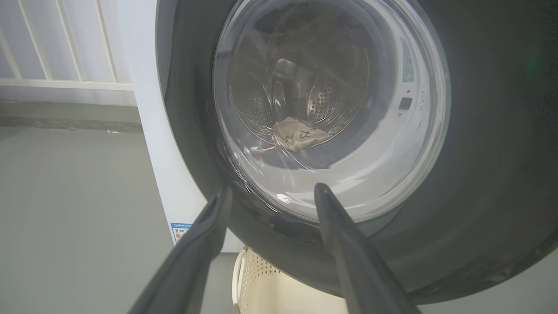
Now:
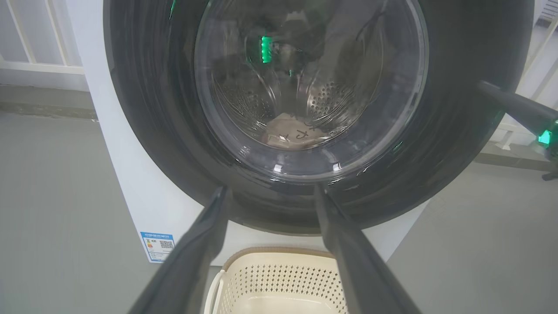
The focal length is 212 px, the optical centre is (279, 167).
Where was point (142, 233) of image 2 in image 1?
[172, 224]
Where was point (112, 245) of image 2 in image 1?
[140, 239]
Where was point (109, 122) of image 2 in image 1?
[151, 129]
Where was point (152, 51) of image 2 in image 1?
[191, 74]
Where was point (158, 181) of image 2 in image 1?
[188, 177]
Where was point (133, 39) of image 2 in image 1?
[178, 66]
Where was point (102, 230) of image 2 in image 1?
[129, 227]
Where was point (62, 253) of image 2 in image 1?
[97, 248]
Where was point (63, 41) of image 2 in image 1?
[79, 59]
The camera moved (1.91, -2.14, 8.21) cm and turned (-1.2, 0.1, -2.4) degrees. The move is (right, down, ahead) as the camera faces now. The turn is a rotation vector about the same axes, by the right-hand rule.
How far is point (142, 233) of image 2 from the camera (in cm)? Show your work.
Same point in image 1: (172, 224)
Lens distortion: small
Corrected for the turn = (172, 224) rotated by (1.2, -0.1, 2.4) degrees = (170, 215)
Parallax in x = 170 - 142 = 28 px
Pixels from centre = 170 - 279 = -109 px
Depth = (focal length * move right - pixels from centre * move ahead) / parallax = (212 * 1.91 - (-109) * 8.21) / 28 = (404.92 - (-894.89)) / 28 = 1299.81 / 28 = 46.4 cm
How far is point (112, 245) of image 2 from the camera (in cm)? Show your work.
Same point in image 1: (140, 239)
Lens distortion: too large to triangulate
Depth by eye ≈ 56.6 cm
